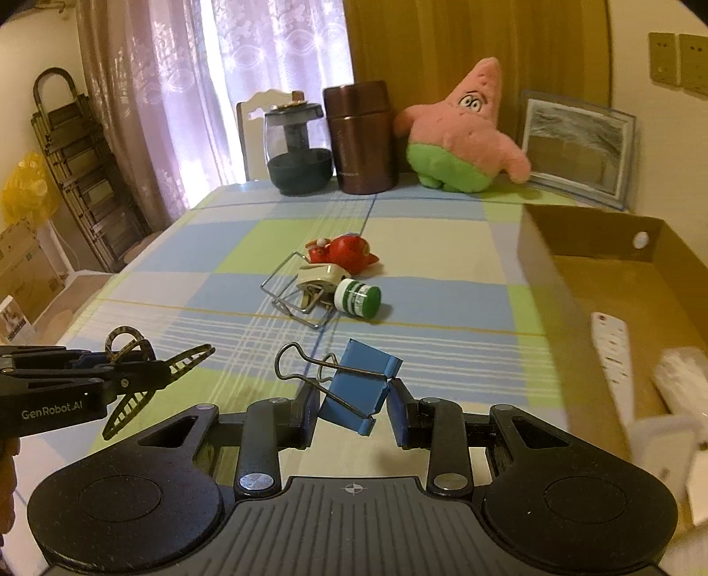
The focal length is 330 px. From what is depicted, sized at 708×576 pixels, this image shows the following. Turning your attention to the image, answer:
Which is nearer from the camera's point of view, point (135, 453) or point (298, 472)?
point (135, 453)

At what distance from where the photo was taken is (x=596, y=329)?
22.8cm

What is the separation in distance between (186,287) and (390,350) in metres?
0.277

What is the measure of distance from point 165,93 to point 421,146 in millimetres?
1606

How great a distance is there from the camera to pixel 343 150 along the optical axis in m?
0.507

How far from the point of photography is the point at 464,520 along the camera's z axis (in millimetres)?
46

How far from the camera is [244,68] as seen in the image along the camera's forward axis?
1188 mm

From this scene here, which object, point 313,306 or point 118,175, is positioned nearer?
point 313,306

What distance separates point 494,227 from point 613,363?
0.259 m

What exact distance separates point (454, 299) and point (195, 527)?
11.71 inches

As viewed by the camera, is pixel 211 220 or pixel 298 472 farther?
pixel 211 220

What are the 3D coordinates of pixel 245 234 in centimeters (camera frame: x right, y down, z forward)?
(-16.1, -10.9, 48.0)

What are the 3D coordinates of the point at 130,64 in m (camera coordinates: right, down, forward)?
(-1.229, -1.341, 1.148)

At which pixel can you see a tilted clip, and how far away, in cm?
[361,390], 13.0 cm

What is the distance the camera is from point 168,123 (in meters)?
1.386

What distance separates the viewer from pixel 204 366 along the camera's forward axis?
28.0 cm

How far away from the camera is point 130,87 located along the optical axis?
4.104 feet

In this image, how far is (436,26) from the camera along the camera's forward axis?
40.7 cm

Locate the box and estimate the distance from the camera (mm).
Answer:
(589, 284), 288 mm
